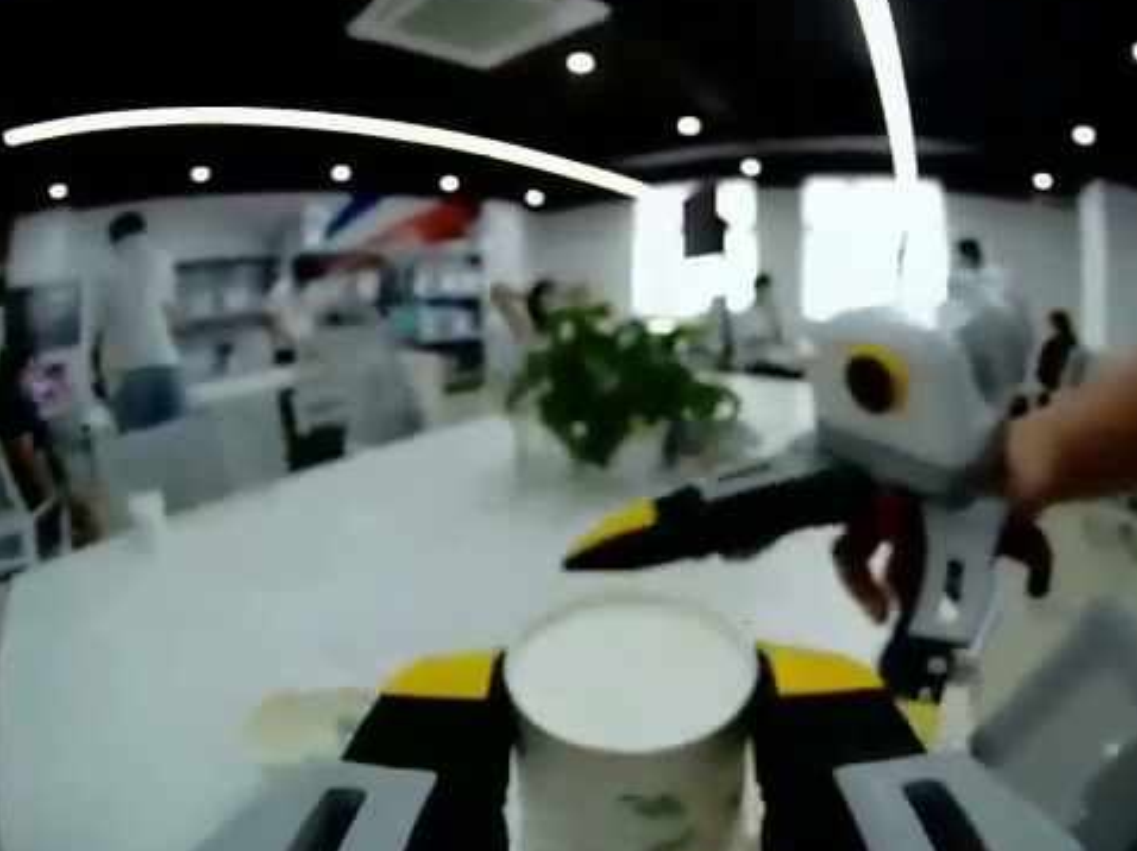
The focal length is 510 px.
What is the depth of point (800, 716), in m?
0.075
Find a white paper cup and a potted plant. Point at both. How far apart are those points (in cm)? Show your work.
White paper cup: pixel (631, 683), depth ≈ 8.9 cm
Potted plant: pixel (610, 383), depth ≈ 74.3 cm
Offset across the image ≈ 12.1 cm
Depth offset = 74.3 - 8.9 = 65.4 cm
Total distance = √(offset across the image² + depth offset²) = √(12.1² + 65.4²) = 66.5 cm
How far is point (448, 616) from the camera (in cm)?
50.4
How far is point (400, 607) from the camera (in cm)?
51.6
